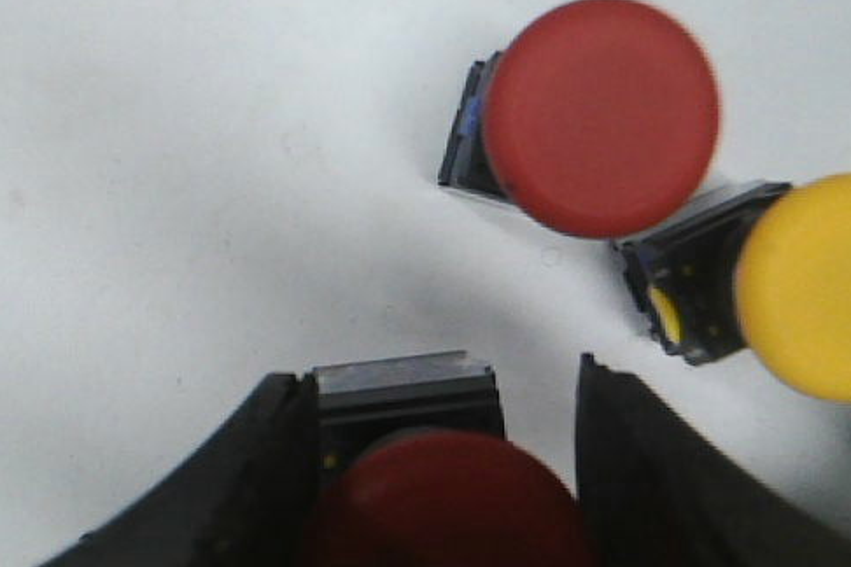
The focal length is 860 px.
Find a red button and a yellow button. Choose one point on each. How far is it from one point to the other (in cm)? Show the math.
Red button: at (601, 119), depth ≈ 13.5 cm
Yellow button: at (850, 272), depth ≈ 14.0 cm
Offset across the image ≈ 4.8 cm
Depth offset = 14.0 - 13.5 = 0.5 cm
Straight-line distance = √(offset across the image² + depth offset²) = √(4.8² + 0.5²) = 4.8 cm
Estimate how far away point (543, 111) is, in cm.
13.4
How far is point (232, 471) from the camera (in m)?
0.091
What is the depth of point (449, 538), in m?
0.105
